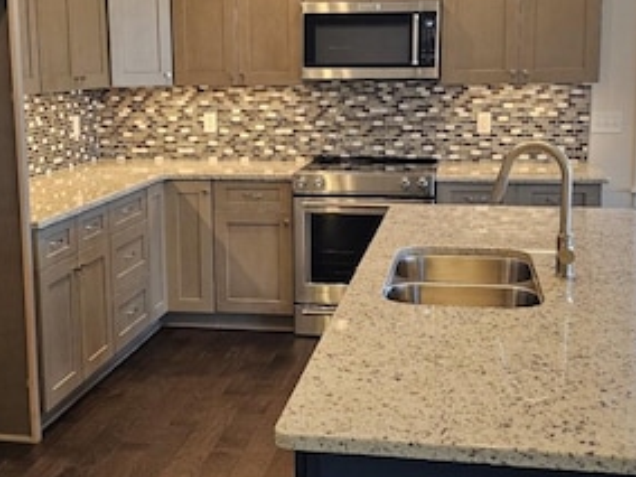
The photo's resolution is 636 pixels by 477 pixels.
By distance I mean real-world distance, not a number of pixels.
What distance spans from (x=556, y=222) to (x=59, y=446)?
6.61ft

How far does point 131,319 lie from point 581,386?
298 centimetres

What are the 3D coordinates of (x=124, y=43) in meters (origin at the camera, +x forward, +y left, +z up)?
(4.37, 1.02, 1.02)

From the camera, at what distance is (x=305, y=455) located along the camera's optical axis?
4.63 feet

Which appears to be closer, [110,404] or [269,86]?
[110,404]

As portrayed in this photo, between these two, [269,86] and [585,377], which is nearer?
[585,377]

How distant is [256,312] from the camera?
455 centimetres

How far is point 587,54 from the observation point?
437 centimetres

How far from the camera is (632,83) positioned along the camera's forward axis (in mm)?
4673

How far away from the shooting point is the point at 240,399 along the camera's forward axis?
3.72 metres

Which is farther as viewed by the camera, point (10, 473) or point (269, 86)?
point (269, 86)

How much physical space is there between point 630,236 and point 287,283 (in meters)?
2.16

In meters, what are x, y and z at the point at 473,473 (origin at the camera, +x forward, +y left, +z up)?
(1.37, -0.24, -0.37)

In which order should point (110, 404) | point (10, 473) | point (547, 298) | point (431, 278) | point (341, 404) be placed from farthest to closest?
1. point (110, 404)
2. point (10, 473)
3. point (431, 278)
4. point (547, 298)
5. point (341, 404)

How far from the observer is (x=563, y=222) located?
223 centimetres

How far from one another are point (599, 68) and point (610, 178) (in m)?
0.67

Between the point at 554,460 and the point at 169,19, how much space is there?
3.90m

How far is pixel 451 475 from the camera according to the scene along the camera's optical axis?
1.38m

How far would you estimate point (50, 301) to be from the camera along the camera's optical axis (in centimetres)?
328

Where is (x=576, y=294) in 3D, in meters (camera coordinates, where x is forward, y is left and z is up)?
(2.03, -0.61, -0.13)

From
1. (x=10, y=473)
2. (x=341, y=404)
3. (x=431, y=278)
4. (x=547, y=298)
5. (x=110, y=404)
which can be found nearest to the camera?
(x=341, y=404)

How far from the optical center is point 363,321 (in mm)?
1813

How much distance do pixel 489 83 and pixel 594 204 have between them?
0.83m
